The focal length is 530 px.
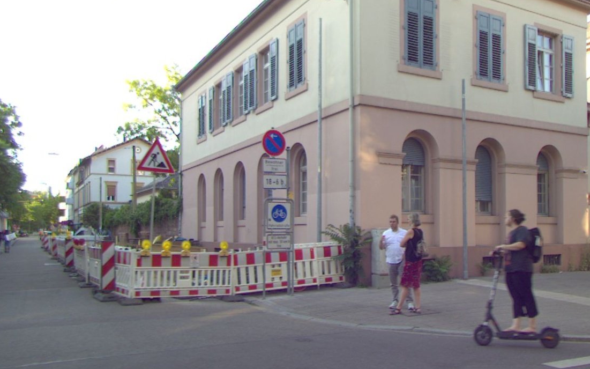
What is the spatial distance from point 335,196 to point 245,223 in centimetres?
655

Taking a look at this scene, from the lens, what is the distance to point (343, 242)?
13.3 metres

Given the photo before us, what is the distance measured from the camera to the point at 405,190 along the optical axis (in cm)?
1449

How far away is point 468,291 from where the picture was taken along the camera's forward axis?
1098cm

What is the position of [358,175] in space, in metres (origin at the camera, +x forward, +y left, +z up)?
(13.24, -1.62, 0.20)

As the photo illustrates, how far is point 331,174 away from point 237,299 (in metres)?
4.57

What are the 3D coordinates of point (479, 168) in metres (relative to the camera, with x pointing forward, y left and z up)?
(15.82, -5.61, 0.47)

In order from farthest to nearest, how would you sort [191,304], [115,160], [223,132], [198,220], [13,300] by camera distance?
[115,160]
[198,220]
[223,132]
[13,300]
[191,304]

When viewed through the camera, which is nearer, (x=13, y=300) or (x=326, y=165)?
(x=13, y=300)

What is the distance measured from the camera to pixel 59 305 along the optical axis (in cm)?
1004

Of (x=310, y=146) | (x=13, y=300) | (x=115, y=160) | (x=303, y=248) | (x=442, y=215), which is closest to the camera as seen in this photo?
(x=13, y=300)

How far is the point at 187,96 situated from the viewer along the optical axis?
1072 inches

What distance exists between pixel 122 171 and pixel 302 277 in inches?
2499

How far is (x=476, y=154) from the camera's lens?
51.9ft

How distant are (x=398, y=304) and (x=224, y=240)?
13.0 m

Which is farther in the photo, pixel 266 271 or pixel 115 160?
pixel 115 160

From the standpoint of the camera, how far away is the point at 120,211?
43002mm

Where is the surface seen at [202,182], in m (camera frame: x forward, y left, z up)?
(25.78, 4.42, 0.09)

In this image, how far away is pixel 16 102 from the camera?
6375cm

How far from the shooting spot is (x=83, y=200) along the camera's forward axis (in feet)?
249

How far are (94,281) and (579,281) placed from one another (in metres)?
12.4

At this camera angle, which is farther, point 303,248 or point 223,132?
point 223,132

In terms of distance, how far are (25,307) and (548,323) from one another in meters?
8.96
